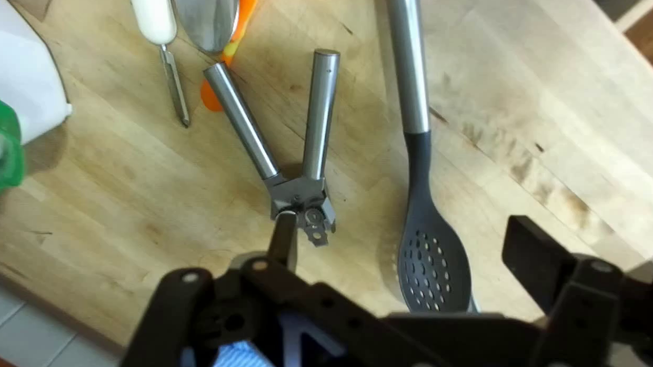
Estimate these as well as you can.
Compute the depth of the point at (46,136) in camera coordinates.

~376 mm.

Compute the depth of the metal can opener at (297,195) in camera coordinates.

~334 mm.

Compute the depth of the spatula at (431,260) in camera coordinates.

~354 mm.

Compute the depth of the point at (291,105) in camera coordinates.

~320 mm.

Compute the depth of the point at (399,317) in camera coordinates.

~97 mm.

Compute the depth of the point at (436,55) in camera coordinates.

~282 mm.

